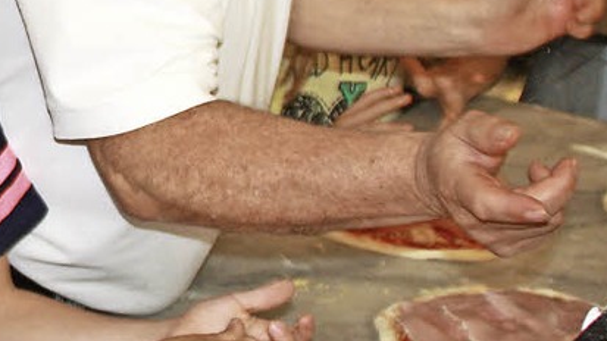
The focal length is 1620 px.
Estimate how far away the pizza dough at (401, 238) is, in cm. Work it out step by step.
Edges: (329, 238), (486, 248)
Physical span ≈ 17.8 cm
Span in the image = sqrt((486 - 329)^2 + (248 - 238)^2) = 157 px
Depth = focal length * physical span / span in the image = 1620 * 17.8 / 157 = 183.7 cm
